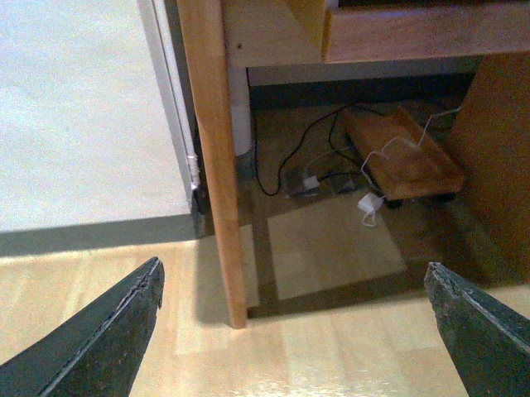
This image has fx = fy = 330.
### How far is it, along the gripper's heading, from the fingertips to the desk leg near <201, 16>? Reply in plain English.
Looking down the gripper's axis, the fingertips are behind the desk leg near <201, 16> by 0.271 m.

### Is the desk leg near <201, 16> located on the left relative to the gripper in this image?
yes

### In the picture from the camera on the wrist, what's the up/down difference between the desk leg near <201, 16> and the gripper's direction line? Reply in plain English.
In the gripper's frame, the desk leg near <201, 16>'s up/down displacement from the approach line is 0.068 m up.

